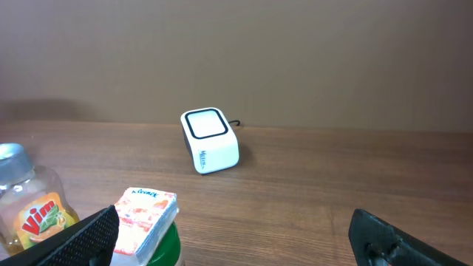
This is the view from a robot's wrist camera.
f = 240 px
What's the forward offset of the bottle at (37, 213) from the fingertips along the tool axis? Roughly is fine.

about 11 cm

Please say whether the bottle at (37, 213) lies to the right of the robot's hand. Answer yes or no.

no

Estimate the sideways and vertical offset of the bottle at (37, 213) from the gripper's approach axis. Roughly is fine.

left 19 cm / down 10 cm

